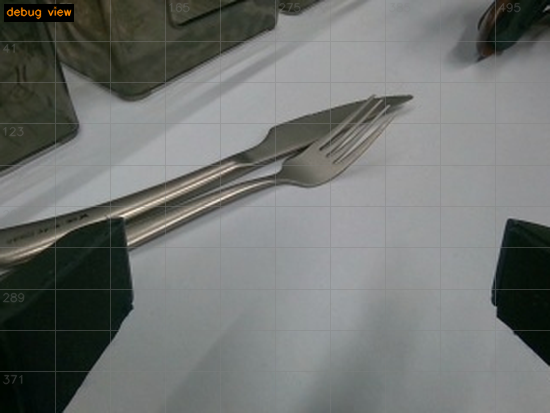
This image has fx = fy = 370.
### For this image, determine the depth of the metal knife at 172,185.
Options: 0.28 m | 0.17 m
0.17 m

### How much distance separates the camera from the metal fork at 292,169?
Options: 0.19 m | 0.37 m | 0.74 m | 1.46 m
0.19 m

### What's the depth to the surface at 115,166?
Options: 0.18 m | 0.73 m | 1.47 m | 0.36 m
0.18 m

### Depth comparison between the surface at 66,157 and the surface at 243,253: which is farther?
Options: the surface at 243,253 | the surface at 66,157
the surface at 66,157

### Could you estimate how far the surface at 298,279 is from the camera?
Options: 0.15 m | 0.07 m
0.15 m

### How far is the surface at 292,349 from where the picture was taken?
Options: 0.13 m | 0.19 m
0.13 m

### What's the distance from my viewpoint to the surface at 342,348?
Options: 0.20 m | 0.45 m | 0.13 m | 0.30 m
0.13 m

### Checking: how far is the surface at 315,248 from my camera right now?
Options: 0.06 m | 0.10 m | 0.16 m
0.16 m

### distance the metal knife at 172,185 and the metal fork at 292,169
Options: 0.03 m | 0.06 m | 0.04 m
0.06 m

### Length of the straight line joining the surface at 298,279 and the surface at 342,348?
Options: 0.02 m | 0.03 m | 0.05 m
0.03 m

